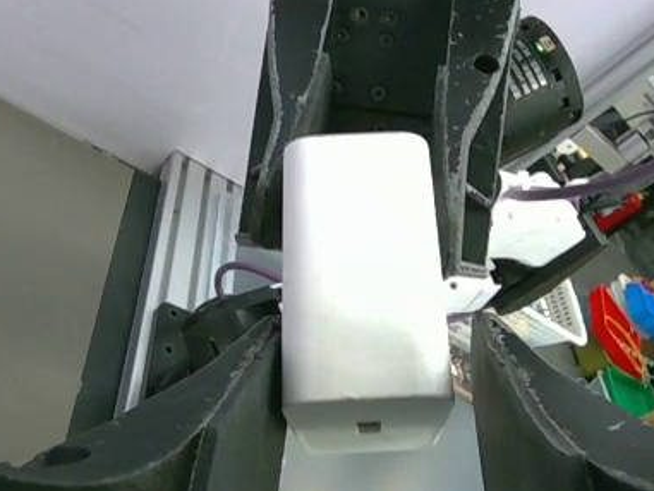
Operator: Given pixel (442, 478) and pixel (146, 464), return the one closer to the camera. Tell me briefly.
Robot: Closer: pixel (146, 464)
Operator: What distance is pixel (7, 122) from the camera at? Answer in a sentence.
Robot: The camera is 63.5 centimeters from pixel (7, 122).
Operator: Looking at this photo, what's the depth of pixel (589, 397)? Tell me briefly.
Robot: About 9.3 centimeters.
